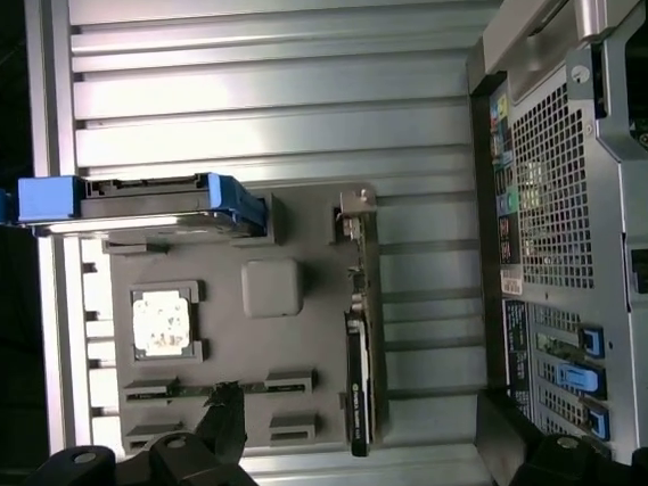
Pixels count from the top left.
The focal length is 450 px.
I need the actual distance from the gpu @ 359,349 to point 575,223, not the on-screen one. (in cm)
14.6 cm

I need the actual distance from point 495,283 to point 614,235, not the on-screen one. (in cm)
14.8 cm

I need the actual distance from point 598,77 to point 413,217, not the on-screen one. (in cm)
17.3 cm

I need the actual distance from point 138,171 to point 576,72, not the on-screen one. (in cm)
32.3 cm

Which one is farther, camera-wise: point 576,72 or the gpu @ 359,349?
the gpu @ 359,349

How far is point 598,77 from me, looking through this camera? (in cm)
21.6 cm

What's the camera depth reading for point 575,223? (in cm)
24.0 cm

